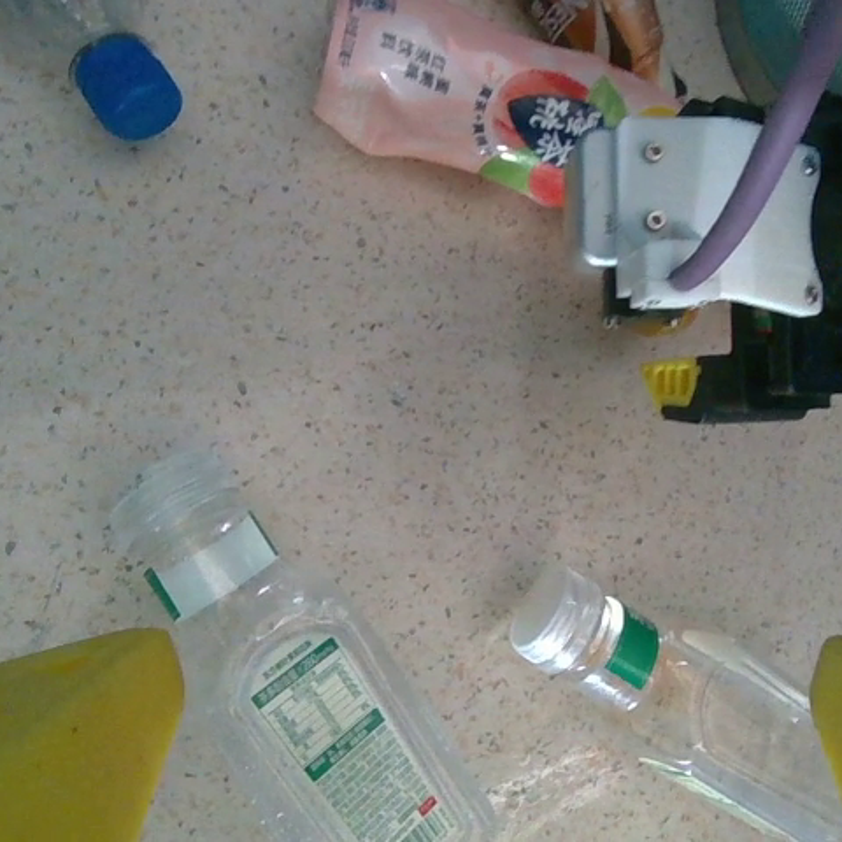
Which way, rightward or leftward in the camera's view, must the pink-labelled bottle @ (476, 97) be slid to knock into the blue cap @ (125, 88)? -> Leftward.
If the blue cap @ (125, 88) and the pink-labelled bottle @ (476, 97) were packed in a box in reverse order from how the photo shows them, which side would the blue cap @ (125, 88) be on, right or left? -> Right.
